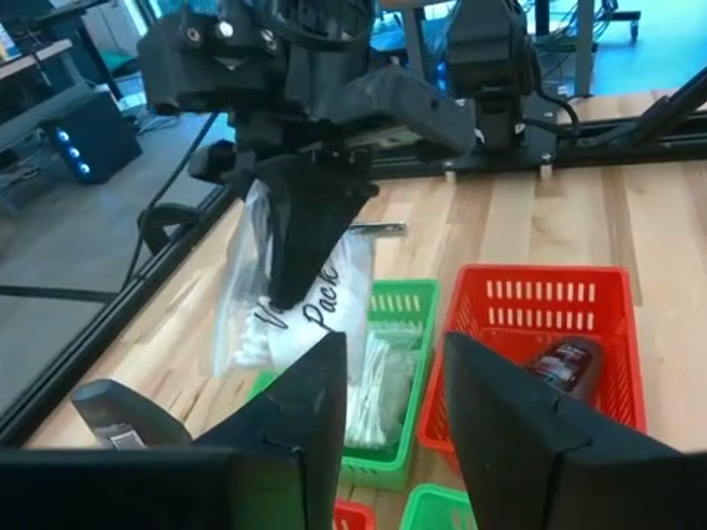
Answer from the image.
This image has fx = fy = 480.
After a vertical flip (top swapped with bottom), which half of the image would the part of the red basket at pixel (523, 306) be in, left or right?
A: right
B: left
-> A
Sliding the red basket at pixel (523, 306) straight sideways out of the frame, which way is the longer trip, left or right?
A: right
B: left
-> B
